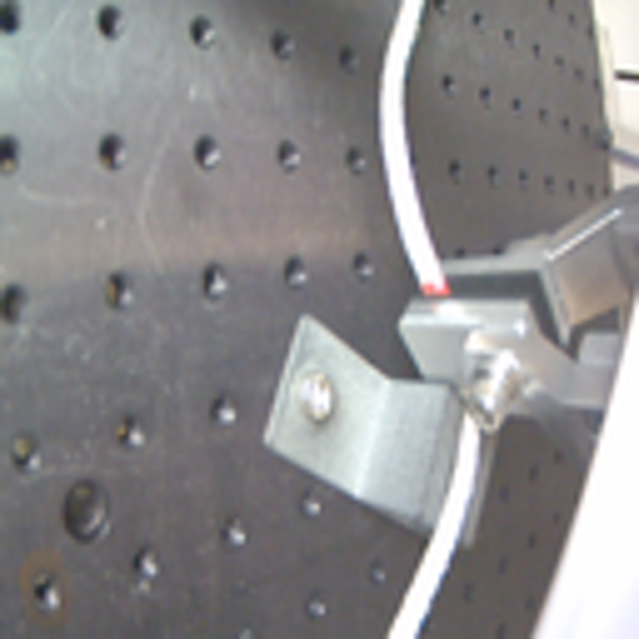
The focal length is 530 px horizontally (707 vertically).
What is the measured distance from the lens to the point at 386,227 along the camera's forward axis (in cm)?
16.3

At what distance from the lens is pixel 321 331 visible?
14.4 centimetres

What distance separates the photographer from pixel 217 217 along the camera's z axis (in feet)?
0.423

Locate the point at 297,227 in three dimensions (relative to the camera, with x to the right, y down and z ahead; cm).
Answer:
(-0.5, -2.0, 14.3)

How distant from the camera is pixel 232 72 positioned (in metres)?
0.131

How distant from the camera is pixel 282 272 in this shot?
0.140 meters

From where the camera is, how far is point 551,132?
228 mm

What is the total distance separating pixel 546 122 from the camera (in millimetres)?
226

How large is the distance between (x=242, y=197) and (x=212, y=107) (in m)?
0.019

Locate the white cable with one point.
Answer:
(411, 227)

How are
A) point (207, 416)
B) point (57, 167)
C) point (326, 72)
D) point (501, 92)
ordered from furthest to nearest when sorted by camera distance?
point (501, 92), point (326, 72), point (207, 416), point (57, 167)

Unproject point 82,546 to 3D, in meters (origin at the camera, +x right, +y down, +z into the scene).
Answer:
(-0.053, 0.038, 0.109)

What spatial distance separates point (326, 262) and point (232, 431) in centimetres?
4.5

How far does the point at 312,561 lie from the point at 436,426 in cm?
4.6

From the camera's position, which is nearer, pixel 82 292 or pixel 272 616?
pixel 82 292

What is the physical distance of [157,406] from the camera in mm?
120

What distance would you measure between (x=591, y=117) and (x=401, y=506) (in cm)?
21.2

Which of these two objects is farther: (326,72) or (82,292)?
(326,72)
